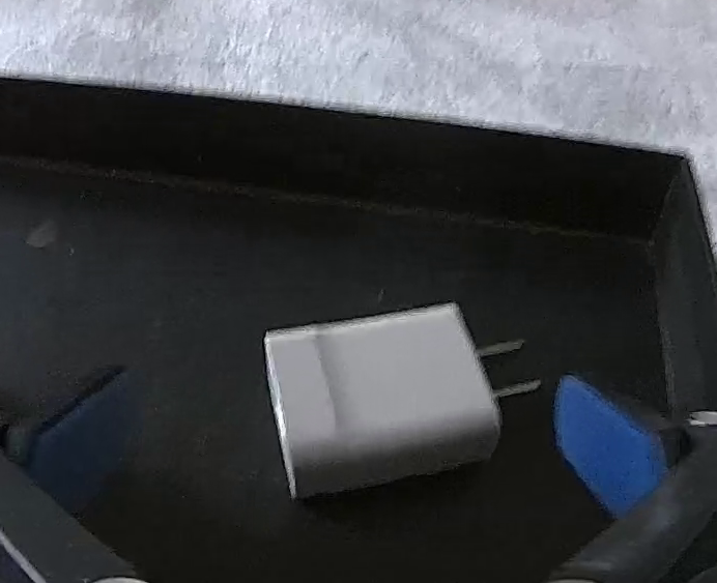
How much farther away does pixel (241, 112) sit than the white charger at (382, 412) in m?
About 0.055 m
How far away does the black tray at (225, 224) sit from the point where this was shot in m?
About 0.208 m
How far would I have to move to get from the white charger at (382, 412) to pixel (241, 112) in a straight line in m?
About 0.097 m
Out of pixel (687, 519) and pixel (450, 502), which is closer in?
Pixel (687, 519)
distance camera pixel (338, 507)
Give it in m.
About 0.152 m
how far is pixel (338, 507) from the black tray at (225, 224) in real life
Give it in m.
About 0.090 m
